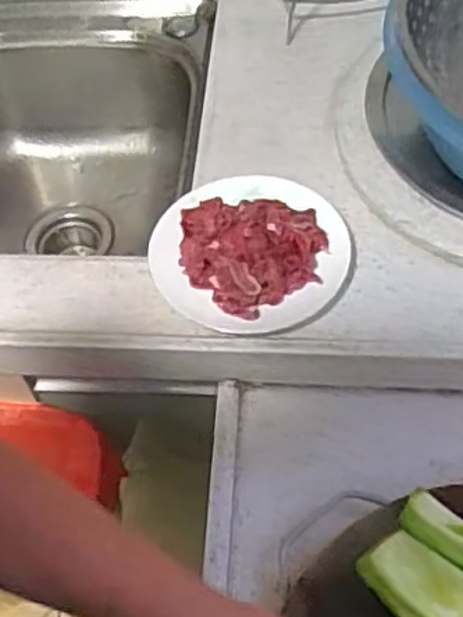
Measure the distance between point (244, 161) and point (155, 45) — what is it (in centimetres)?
26.7

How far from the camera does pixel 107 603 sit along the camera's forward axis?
370mm

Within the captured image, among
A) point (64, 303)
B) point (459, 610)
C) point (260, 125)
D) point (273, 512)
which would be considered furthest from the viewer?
point (260, 125)

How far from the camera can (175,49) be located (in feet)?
2.979

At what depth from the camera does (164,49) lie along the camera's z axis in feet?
3.002

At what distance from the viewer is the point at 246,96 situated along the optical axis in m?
0.790

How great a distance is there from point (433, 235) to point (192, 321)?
0.214m

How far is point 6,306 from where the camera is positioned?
65.6cm

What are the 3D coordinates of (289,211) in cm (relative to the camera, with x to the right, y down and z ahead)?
(5.0, -8.3, 66.2)

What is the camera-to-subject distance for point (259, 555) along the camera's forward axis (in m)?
0.551

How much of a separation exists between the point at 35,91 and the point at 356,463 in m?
0.655

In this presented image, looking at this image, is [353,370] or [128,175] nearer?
[353,370]

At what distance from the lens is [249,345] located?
598 mm

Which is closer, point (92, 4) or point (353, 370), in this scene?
point (353, 370)

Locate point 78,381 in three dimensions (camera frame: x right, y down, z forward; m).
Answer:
(-0.135, 0.064, 0.676)

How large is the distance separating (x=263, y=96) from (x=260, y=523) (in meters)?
0.434

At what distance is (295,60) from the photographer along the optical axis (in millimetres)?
815

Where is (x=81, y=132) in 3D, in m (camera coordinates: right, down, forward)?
(-0.198, -0.232, 1.014)

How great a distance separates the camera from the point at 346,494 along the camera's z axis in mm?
566

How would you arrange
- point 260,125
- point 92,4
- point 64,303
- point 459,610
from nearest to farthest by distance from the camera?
point 459,610
point 64,303
point 260,125
point 92,4

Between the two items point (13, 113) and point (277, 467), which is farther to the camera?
point (13, 113)

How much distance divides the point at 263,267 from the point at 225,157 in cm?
18.1

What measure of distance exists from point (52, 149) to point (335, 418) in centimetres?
60.2
